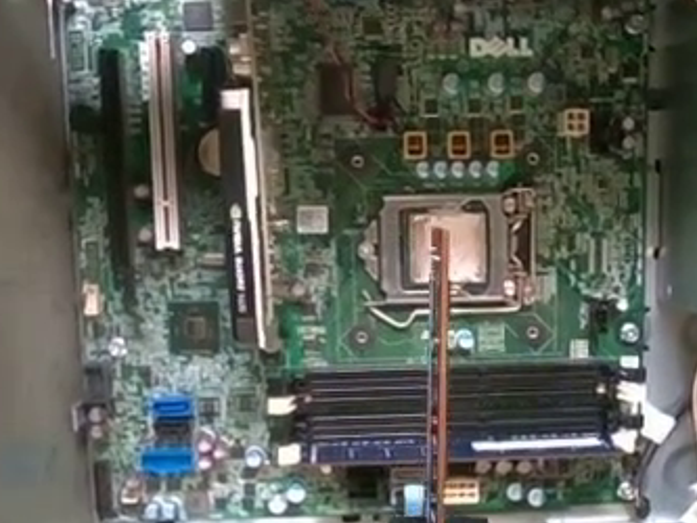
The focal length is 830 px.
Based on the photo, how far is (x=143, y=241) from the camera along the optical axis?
352 mm

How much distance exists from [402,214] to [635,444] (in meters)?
0.148

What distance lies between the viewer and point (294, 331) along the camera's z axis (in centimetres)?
36.0

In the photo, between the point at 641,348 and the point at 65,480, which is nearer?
the point at 65,480

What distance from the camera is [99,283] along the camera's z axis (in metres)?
0.357

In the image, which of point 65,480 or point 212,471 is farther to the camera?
point 212,471

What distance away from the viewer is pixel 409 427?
0.356 metres

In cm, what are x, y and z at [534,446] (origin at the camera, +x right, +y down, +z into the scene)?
(7.9, 7.8, 34.2)

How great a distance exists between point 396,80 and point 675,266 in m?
0.143

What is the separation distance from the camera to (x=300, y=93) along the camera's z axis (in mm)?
354

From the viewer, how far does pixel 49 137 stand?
33.6 centimetres

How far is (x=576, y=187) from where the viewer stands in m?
0.357

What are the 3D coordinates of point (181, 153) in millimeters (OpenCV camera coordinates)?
(-69, -44, 348)

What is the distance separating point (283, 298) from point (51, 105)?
0.122 meters

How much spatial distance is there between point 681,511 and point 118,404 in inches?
10.36

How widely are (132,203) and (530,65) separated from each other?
0.177 meters

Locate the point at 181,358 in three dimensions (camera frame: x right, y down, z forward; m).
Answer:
(-0.073, 0.043, 0.360)

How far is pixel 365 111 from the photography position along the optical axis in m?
0.355

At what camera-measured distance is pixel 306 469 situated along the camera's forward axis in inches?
14.30

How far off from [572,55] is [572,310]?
109mm
